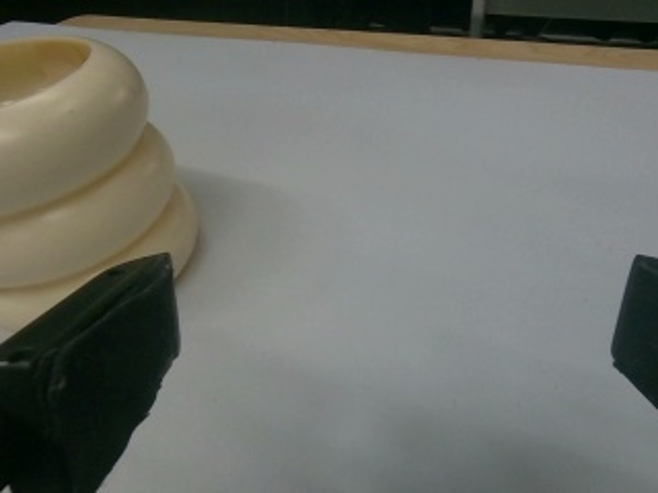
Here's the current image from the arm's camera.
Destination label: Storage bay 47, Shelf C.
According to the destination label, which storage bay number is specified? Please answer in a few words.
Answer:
Storage bay 47
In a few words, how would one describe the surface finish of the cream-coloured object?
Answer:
Smooth and slightly glossy
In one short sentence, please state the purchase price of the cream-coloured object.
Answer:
The price cannot be determined from the photo.
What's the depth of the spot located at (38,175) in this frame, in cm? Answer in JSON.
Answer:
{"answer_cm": 15.1}
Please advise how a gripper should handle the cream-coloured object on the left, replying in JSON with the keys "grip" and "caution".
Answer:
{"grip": "Centre the jaws around the object and close them gently on opposite sides.", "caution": "Keep it upright and avoid striking it with a jaw during the approach."}
